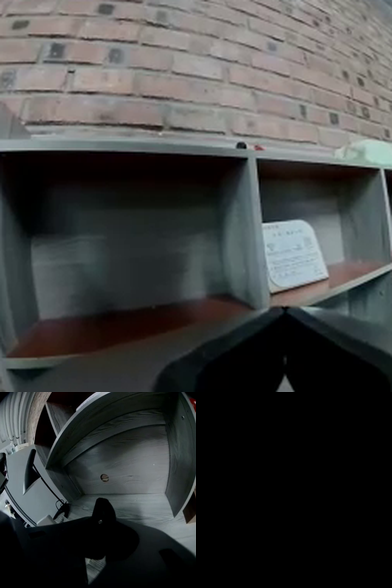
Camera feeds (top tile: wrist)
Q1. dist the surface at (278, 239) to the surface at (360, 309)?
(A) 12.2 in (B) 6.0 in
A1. A

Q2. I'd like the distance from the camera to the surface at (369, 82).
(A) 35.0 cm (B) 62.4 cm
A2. B

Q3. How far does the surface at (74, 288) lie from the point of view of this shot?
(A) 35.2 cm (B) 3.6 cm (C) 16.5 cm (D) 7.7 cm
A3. A

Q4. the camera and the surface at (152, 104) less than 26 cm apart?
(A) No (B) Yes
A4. A

